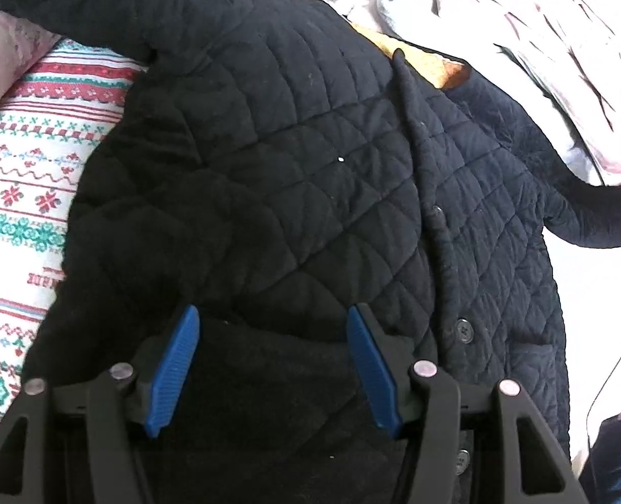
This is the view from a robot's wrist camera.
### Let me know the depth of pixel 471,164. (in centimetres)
Its depth is about 30.5 cm.

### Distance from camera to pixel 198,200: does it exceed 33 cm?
nope

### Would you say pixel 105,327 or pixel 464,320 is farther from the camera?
pixel 464,320

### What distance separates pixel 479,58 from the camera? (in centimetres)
Pixel 479,58 sits about 33.1 cm away.

